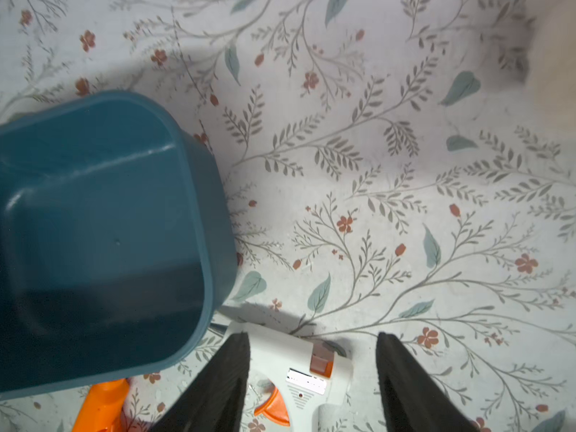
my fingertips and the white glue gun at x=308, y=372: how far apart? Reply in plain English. approx 10.7cm
